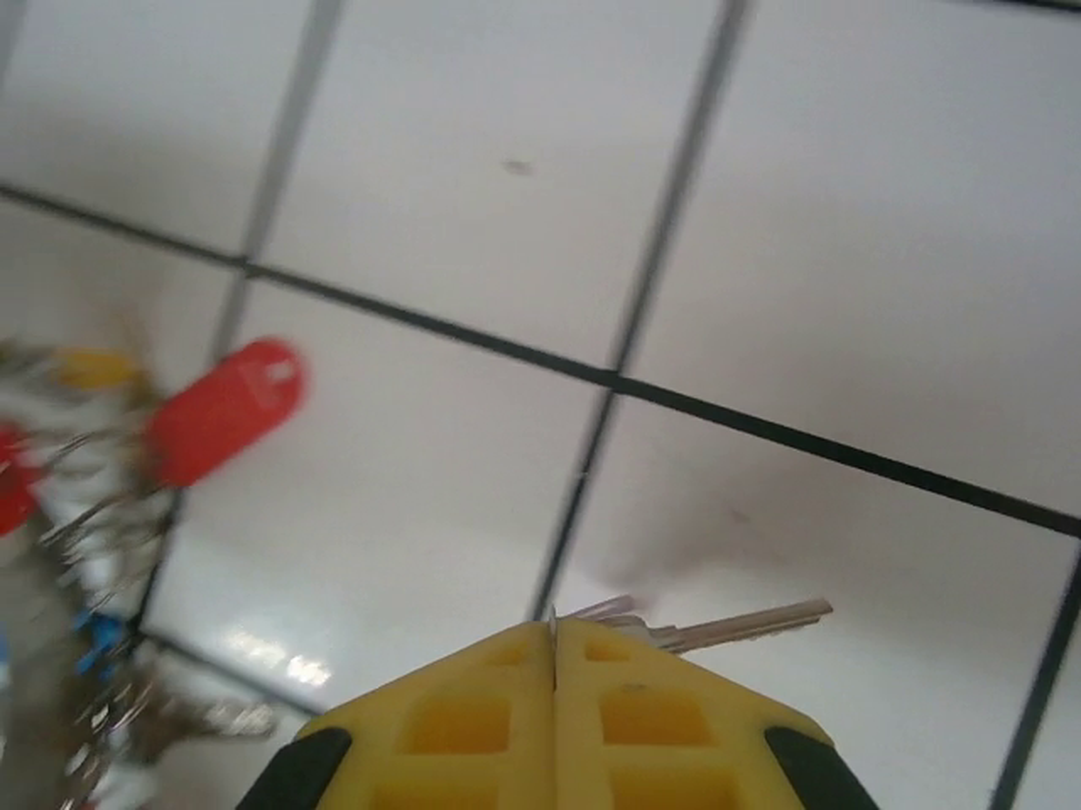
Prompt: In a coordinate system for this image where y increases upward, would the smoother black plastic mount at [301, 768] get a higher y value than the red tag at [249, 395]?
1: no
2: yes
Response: 1: no

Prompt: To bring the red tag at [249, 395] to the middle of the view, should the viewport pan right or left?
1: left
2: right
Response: 1: left

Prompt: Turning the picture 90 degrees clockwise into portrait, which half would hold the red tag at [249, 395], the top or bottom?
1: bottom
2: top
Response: 2: top

